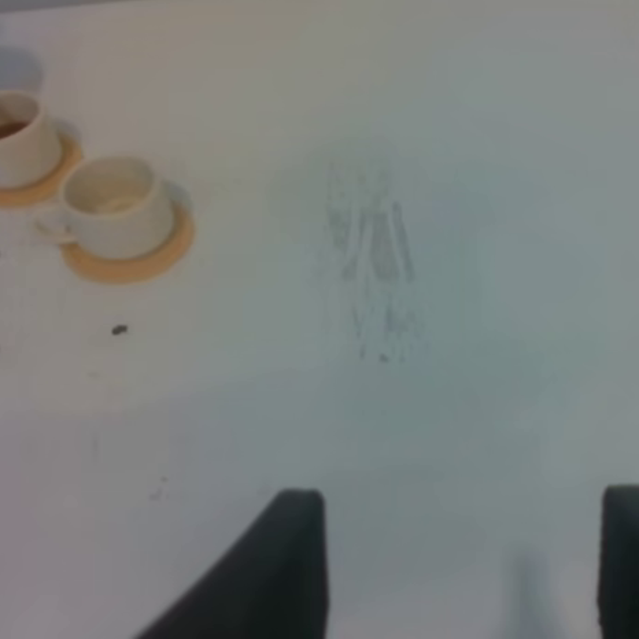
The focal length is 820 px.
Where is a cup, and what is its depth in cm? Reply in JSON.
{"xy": [28, 151], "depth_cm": 49.7}
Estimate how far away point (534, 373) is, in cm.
43.5
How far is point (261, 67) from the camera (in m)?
0.613
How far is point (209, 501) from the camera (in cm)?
38.9
